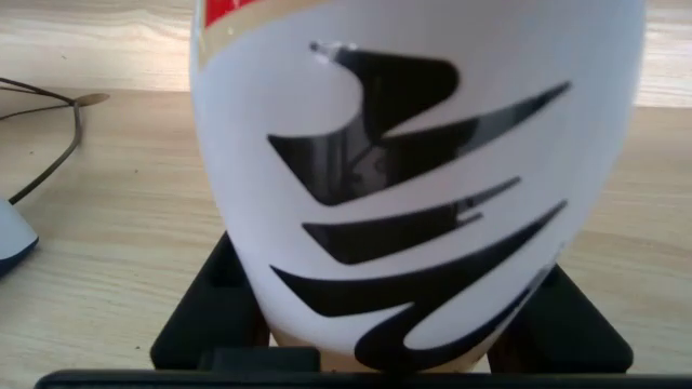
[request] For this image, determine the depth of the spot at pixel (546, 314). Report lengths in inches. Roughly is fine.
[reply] Roughly 3 inches
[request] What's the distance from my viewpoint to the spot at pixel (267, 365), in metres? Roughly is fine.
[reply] Roughly 0.06 metres
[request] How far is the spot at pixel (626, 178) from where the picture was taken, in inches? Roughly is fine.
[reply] Roughly 11 inches
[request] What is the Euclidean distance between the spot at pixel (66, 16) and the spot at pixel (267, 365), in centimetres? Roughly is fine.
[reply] Roughly 59 centimetres
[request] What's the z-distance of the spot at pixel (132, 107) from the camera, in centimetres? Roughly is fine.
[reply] Roughly 45 centimetres
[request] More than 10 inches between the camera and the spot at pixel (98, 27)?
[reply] Yep
